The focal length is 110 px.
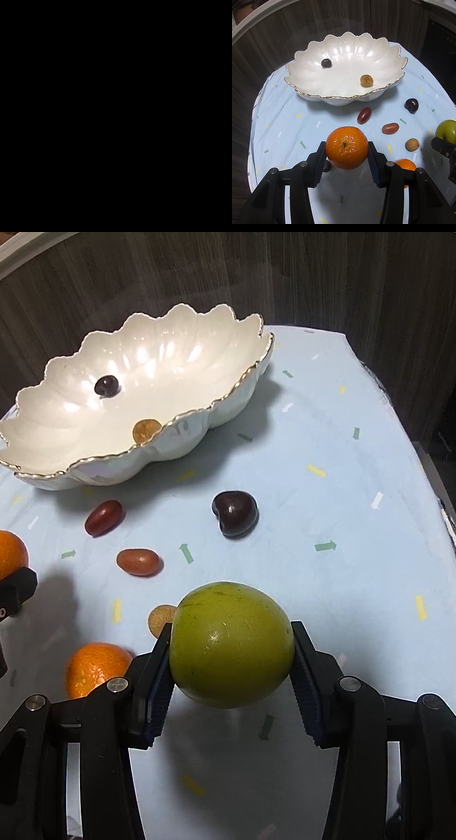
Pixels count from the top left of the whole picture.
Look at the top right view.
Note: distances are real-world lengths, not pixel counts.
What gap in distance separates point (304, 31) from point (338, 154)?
0.550 meters

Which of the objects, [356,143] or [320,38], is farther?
[320,38]

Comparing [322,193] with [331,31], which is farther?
[331,31]

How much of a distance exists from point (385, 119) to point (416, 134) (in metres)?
0.069

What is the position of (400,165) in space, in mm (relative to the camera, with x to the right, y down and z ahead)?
(78, 73, 116)

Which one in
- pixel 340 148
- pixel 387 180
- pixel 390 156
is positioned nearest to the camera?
pixel 387 180

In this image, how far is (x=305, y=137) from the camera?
7.46 inches

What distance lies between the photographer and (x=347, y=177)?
0.473ft

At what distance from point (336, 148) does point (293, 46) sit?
0.562m

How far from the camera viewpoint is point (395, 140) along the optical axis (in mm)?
164

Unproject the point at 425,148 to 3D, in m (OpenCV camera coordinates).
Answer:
(0.150, 0.065, 0.143)

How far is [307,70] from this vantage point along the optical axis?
26.8cm

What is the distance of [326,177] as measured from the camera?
0.482ft

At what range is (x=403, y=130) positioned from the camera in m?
0.170

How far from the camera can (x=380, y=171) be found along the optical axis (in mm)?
66

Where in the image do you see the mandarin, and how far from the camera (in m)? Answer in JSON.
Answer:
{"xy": [347, 147], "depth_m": 0.093}

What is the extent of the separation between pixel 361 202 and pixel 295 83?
254mm

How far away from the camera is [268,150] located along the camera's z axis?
180 millimetres
